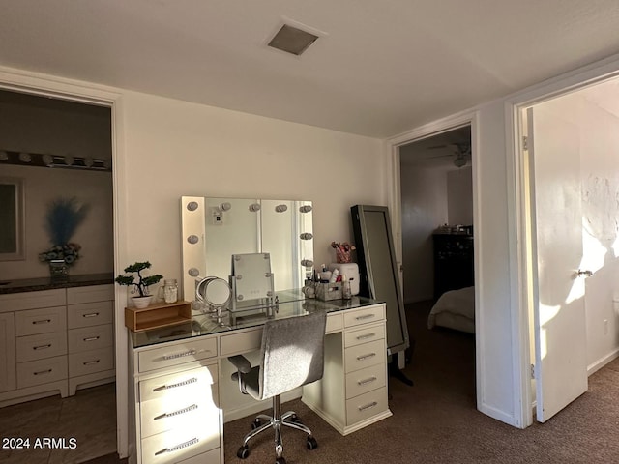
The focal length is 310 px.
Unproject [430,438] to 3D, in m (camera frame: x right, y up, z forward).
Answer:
(0.79, -1.35, 2.06)

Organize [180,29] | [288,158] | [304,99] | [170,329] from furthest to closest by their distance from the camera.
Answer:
[288,158] → [304,99] → [170,329] → [180,29]

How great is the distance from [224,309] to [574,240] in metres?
2.76

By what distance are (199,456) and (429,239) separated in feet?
17.5

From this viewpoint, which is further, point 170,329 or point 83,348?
point 83,348

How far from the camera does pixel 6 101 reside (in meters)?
2.82

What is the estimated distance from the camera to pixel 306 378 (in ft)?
6.30

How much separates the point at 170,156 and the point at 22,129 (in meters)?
1.95

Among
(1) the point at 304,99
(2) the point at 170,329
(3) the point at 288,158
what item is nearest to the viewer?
(2) the point at 170,329

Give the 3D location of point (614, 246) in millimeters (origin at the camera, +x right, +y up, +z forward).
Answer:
(3104, -152, 3201)

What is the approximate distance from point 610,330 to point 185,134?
437cm

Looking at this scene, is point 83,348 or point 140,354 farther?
point 83,348

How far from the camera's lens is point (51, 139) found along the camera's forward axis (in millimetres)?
3088

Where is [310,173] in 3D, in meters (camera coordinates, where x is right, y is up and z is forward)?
(0.01, 0.53, 2.83)

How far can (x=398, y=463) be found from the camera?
1.84m

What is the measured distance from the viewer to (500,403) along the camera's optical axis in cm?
227

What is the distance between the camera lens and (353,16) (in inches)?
53.9

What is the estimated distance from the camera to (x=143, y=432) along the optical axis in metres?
1.58

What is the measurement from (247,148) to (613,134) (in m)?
3.71

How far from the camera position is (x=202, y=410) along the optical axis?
1.74m

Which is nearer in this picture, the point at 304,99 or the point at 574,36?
the point at 574,36

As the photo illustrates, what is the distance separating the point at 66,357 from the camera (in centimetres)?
274

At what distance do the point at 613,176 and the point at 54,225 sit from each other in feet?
18.4
